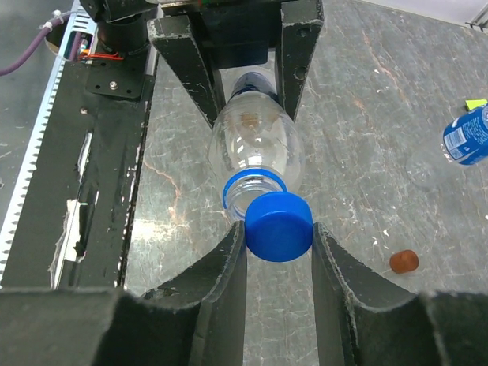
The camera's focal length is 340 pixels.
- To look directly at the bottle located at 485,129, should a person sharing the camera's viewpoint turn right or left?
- Right.
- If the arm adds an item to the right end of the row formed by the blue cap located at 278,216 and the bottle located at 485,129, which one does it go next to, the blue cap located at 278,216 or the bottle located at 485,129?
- The bottle.
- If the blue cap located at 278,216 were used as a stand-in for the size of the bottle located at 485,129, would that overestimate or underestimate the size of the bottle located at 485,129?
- Underestimate.
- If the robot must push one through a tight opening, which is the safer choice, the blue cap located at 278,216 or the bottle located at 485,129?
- The blue cap.
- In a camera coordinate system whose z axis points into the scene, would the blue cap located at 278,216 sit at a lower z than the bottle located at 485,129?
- Yes.
